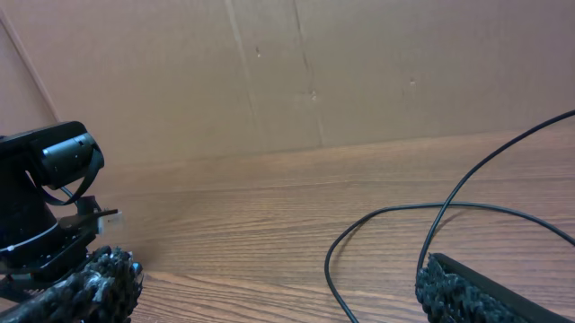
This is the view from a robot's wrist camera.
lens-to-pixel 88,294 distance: 7.0 cm
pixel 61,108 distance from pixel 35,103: 9.0 cm
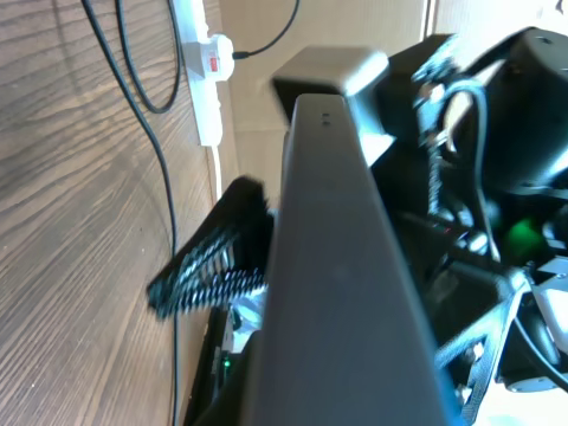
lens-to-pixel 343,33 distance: 82.6 cm
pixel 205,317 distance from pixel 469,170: 44.2 cm
